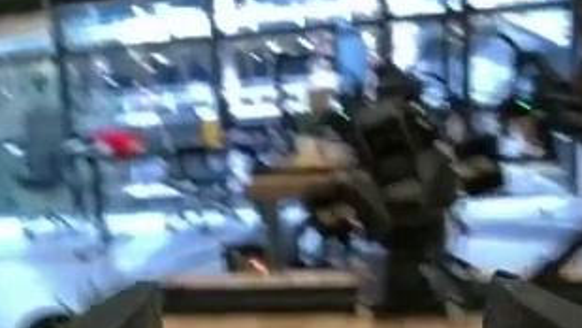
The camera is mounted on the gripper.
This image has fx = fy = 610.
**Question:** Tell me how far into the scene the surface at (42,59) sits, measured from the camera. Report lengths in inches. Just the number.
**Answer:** 198.1

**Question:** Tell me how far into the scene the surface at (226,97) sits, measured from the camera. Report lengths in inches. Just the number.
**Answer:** 192.9

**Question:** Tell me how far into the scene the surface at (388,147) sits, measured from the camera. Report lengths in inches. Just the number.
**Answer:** 24.1

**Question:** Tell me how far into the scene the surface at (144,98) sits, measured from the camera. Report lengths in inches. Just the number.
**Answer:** 196.8

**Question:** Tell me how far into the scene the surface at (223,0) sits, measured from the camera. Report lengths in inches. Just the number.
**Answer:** 191.6

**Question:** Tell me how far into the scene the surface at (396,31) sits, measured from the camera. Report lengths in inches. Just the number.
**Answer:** 185.7

